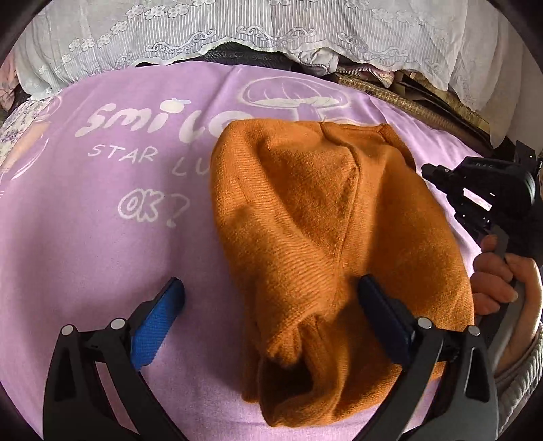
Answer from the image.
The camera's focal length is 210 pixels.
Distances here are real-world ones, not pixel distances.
Checking: how far is pixel column 363, row 174 from pixel column 319, row 230? Tell me briefly.
51 mm
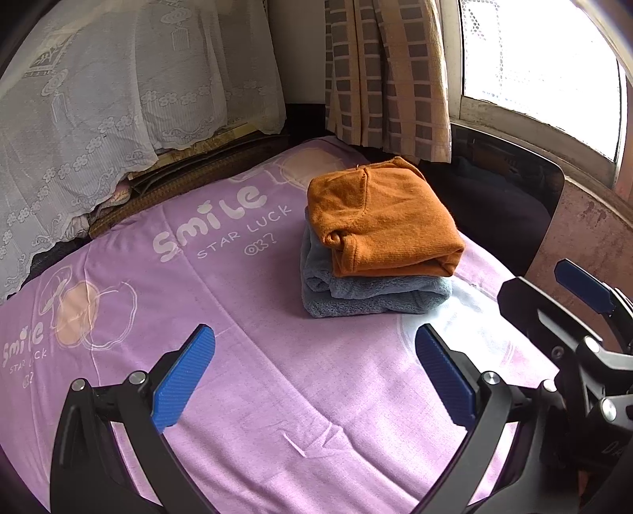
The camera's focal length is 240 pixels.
Checking: how far is pixel column 294, row 315 from pixel column 172, row 361? Tell me briefly.
221 mm
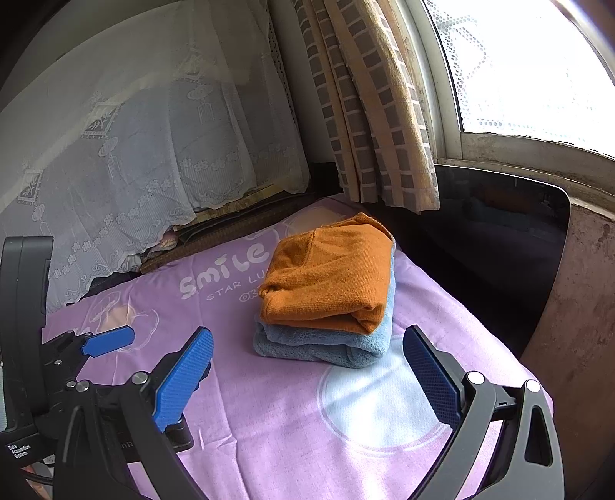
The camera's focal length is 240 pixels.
Checking: how far is pixel column 274, row 299 from pixel column 326, row 395? Tell me briefly.
128 mm
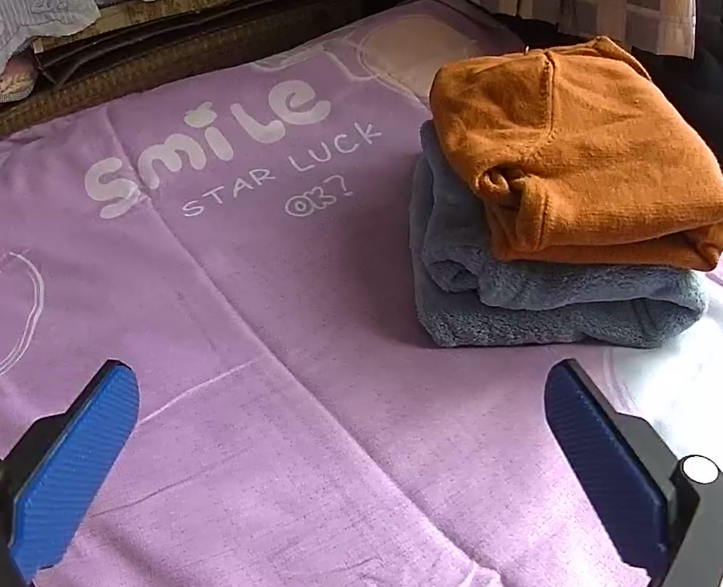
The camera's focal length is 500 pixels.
Checking: how far is pixel column 572, row 406 from pixel column 602, row 580? Tell me briefly.
145 mm
